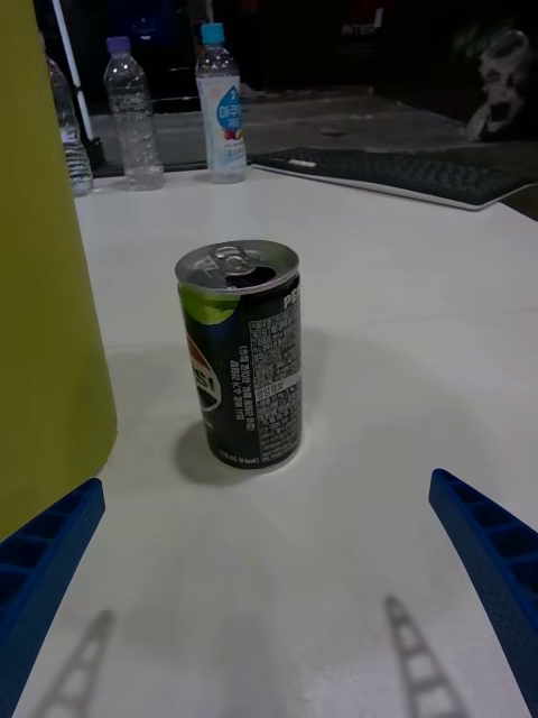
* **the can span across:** 5 centimetres.
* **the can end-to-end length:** 11 centimetres.
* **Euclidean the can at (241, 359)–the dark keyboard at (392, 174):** 55 centimetres.
